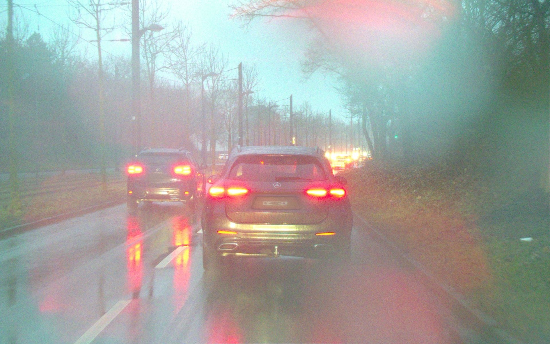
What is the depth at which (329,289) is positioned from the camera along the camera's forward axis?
11195mm

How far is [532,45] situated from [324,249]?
2602 cm

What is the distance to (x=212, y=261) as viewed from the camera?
36.9 ft

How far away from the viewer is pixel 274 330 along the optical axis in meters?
11.2

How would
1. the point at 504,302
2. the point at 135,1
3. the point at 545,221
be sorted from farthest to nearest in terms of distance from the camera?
the point at 135,1 > the point at 545,221 > the point at 504,302

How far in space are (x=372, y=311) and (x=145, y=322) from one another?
262cm

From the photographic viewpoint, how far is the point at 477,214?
17177 millimetres

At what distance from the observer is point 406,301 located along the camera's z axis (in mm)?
11051

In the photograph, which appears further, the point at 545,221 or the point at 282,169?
the point at 545,221

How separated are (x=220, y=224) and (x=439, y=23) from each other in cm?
1548

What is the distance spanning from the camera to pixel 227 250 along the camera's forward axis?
11.3 metres

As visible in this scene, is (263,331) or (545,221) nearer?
(263,331)

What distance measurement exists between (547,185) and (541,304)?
8037 mm

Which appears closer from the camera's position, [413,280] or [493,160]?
[413,280]

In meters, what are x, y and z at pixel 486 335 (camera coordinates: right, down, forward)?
(1.82, 1.41, 8.37)

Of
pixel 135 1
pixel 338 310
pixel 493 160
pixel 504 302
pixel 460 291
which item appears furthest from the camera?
pixel 135 1

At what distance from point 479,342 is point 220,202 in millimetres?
4129

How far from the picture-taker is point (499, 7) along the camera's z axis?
35685mm

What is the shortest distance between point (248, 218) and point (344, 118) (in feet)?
5.17

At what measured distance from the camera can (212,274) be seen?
36.7 feet

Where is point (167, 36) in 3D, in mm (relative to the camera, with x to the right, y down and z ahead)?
(-4556, -5635, 42245)

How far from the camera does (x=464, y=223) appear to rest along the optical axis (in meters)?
15.9

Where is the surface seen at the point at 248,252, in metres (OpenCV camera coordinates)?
(-0.28, 0.96, 11.24)
